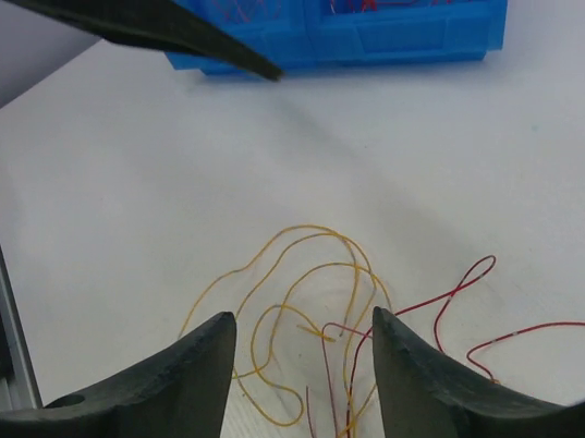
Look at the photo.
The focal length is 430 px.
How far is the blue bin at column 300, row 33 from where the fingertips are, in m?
0.296 meters.
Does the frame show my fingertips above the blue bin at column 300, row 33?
No.
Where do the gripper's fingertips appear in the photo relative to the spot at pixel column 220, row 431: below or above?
Above.
